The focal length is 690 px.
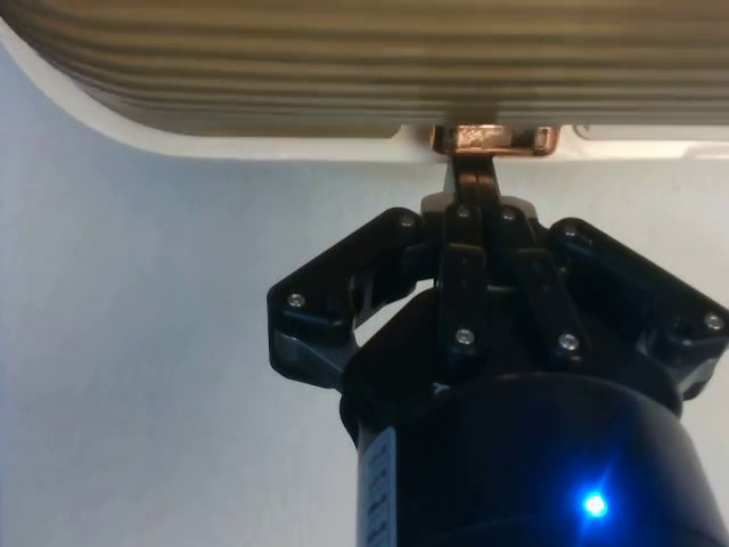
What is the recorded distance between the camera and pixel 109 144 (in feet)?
1.314

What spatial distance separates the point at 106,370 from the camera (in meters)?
0.457

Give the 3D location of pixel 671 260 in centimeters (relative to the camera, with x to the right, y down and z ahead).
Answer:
(18.7, -1.5, 42.8)

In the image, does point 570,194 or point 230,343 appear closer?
point 570,194

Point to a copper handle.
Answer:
[494, 139]

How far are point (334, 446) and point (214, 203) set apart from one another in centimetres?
18.6

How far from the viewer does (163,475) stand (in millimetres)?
488

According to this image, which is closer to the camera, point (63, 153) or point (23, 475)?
point (63, 153)

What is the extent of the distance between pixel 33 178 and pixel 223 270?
121 mm

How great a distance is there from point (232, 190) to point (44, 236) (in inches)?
4.66

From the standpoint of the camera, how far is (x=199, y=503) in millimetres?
497

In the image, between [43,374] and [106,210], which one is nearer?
[106,210]

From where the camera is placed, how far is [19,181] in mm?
410

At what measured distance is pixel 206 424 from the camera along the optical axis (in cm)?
47.2

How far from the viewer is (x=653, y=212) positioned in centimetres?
41.7

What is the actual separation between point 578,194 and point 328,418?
0.713 feet

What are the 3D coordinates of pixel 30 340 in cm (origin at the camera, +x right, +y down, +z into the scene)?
(-21.5, 3.5, 44.8)

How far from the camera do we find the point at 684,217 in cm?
41.7
